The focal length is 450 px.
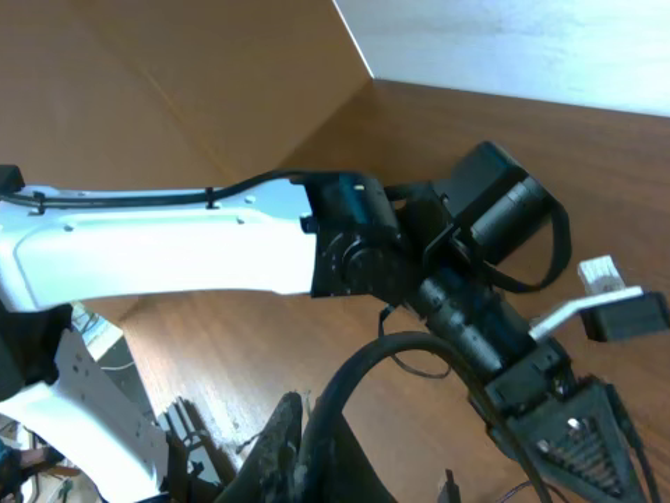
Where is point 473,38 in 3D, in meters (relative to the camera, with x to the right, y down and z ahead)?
(0.233, -0.359, 0.770)

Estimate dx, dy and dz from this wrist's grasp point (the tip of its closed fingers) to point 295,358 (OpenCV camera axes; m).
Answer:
(-0.054, 0.121, 0.563)

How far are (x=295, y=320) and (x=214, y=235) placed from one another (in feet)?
1.535

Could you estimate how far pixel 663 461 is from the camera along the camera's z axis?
0.396 metres

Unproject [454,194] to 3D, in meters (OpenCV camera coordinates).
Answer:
(0.079, -0.038, 0.305)

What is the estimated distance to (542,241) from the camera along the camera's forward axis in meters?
0.589

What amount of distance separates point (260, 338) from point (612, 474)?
537mm

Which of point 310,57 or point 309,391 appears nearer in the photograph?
point 309,391

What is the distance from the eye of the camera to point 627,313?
0.285m

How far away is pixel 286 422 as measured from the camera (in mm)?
77

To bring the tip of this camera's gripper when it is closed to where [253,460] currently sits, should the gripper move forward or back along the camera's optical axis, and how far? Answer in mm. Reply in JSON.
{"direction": "back", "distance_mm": 30}

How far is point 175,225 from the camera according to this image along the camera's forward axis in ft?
0.814

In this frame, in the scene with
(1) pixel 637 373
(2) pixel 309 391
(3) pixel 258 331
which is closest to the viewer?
(1) pixel 637 373

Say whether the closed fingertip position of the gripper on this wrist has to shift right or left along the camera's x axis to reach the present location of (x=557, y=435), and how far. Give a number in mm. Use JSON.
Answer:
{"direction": "right", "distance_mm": 130}

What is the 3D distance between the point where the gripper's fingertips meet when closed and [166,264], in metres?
0.188

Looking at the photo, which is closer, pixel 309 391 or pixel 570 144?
pixel 309 391

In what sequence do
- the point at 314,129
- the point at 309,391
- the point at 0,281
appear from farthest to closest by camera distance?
1. the point at 314,129
2. the point at 309,391
3. the point at 0,281

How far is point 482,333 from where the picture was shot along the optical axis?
302 mm

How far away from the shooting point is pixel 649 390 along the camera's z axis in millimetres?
433

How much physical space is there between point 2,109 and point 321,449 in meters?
0.906

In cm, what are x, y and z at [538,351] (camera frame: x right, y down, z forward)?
(12.3, 6.1, 28.0)

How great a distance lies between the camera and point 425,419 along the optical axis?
1.685ft

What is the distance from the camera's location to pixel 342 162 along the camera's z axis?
92.6 cm

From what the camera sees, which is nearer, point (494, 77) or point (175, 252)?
point (175, 252)

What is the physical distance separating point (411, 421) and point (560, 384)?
0.281 meters

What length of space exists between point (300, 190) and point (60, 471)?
2.038 meters

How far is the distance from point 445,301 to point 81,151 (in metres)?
0.777
